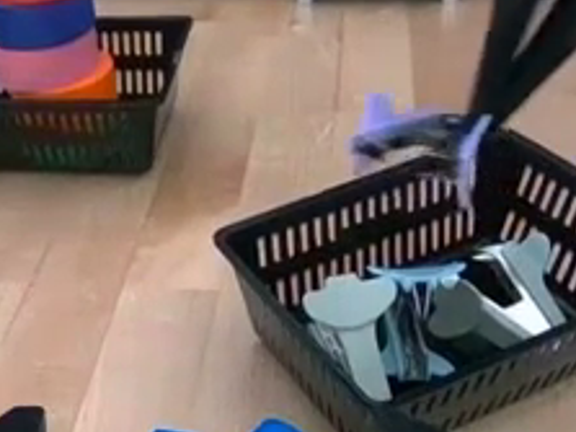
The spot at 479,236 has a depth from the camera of 16.8in.
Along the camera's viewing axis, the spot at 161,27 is 20.8in out.
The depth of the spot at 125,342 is 14.8in.
